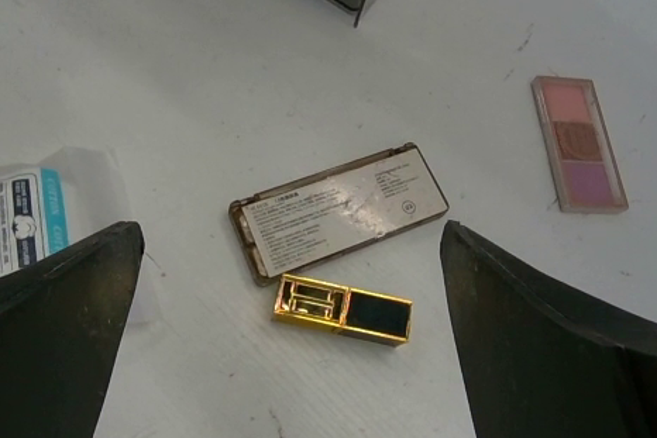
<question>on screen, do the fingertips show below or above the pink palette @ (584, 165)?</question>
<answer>below</answer>
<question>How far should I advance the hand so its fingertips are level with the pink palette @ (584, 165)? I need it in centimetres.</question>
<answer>16.6 cm</answer>
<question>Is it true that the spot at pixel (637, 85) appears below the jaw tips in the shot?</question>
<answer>no</answer>
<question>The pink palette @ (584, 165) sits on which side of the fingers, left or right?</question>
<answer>right</answer>
